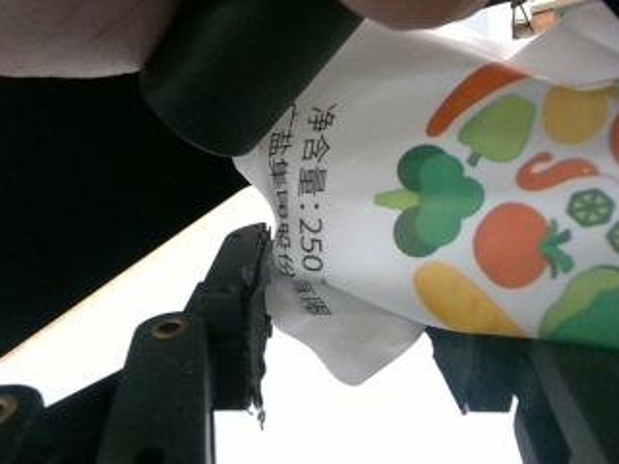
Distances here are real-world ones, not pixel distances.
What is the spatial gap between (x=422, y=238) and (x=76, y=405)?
0.194ft

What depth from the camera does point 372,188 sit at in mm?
74

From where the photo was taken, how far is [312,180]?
78 mm

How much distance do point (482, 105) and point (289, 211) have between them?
0.125ft

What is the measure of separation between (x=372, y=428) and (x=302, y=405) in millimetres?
43

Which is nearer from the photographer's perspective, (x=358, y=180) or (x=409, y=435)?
(x=358, y=180)

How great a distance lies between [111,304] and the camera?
1.312ft

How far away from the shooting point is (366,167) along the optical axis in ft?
0.244

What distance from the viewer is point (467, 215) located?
0.067m

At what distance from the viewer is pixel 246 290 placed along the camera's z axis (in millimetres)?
81

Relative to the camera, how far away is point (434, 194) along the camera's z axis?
70 millimetres

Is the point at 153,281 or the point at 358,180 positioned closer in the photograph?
the point at 358,180

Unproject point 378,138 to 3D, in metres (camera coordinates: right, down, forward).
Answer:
(0.012, -0.016, 0.074)

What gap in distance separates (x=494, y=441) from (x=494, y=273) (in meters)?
0.163

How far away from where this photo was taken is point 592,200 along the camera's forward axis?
0.199 ft

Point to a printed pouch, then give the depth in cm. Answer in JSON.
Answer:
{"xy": [517, 223], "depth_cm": 6.4}

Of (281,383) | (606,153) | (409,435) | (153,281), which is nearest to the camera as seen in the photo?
(606,153)

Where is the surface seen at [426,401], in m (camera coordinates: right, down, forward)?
(0.061, 0.089, 0.220)
